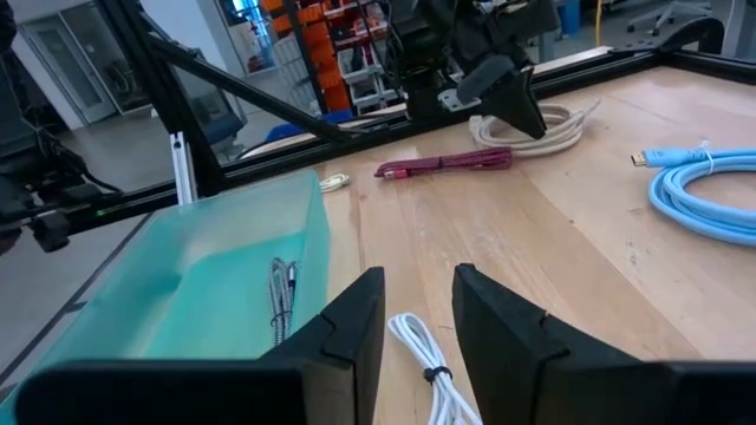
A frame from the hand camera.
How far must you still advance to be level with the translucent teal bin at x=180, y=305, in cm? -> 22.6 cm.
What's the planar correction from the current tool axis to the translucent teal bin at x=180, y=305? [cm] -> Left: 21.0 cm, down: 16.2 cm.
